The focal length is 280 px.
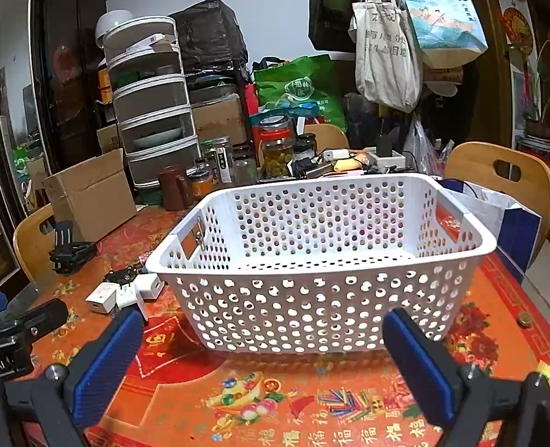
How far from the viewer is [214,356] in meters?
0.29

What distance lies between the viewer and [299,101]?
1.20 metres

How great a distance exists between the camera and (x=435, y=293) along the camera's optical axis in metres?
0.20

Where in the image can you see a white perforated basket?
(326,280)

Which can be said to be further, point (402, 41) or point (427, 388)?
point (402, 41)

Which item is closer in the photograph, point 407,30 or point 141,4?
point 407,30

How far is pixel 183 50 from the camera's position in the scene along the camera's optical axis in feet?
3.55

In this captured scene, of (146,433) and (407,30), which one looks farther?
(407,30)

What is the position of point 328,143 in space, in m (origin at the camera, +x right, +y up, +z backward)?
(0.236, 0.349, -1.196)

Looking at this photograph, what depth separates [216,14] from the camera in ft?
3.32

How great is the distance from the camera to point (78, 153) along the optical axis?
110.3cm

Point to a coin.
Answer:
[524, 319]

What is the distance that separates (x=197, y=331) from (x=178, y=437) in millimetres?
113

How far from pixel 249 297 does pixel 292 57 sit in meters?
1.54

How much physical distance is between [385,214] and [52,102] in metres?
1.33

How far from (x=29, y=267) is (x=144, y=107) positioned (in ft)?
1.86

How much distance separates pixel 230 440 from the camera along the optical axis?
0.19 metres

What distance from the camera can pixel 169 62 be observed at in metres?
0.73

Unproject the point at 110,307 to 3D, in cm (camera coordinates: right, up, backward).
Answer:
(-25.1, -12.9, -36.7)
